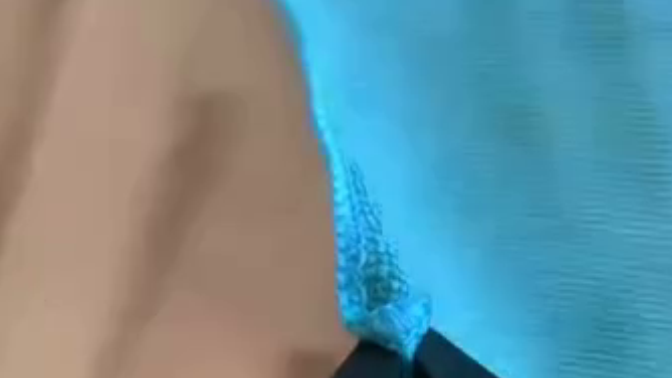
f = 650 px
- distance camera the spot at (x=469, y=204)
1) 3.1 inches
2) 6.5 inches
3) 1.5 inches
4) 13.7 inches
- 2) 6.5 inches
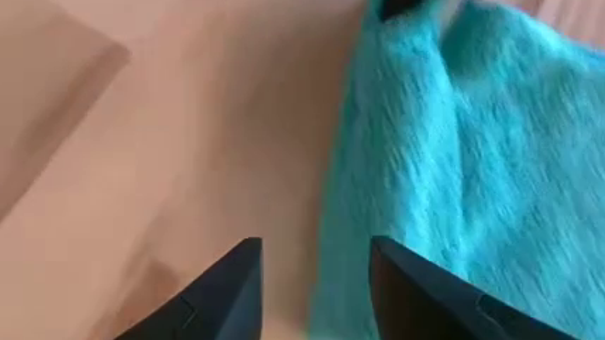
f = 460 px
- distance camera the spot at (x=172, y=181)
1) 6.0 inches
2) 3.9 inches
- 1) 6.0 inches
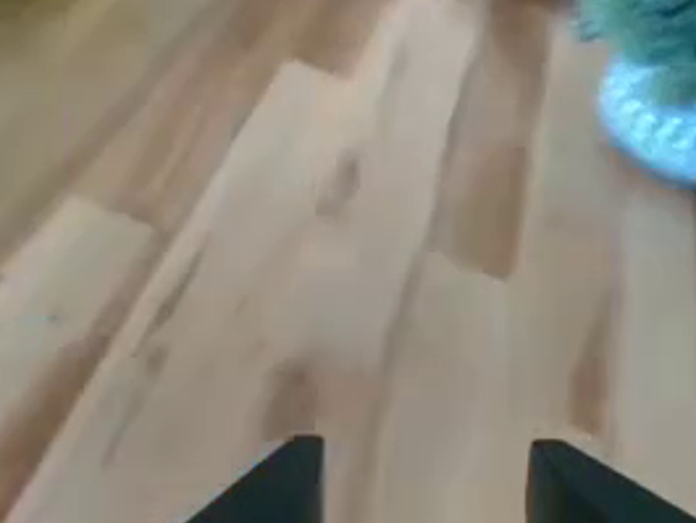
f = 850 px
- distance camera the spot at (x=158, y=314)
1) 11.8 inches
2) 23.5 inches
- 1) 11.8 inches
